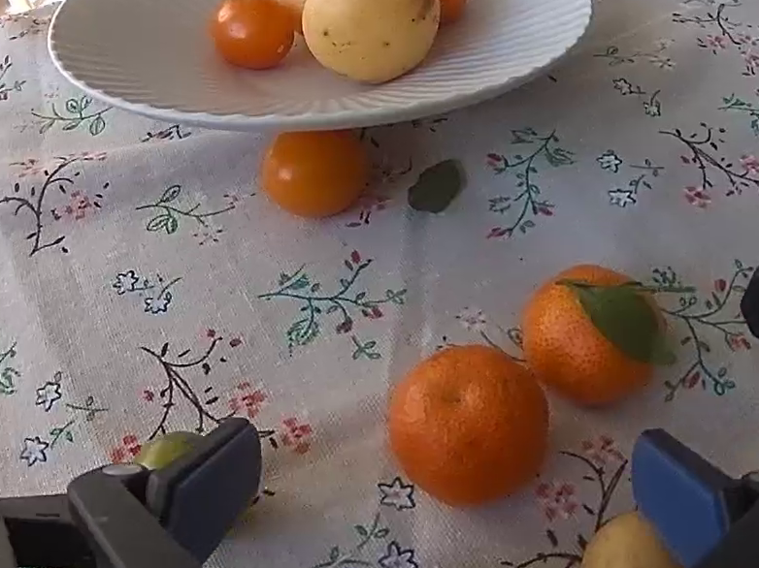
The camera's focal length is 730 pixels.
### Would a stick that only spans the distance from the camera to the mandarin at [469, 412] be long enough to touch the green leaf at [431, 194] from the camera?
no

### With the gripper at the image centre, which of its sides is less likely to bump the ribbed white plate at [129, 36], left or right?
right

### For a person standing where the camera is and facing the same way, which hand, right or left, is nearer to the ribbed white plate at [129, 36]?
left

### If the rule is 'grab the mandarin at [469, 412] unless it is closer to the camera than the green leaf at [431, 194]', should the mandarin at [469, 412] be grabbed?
no

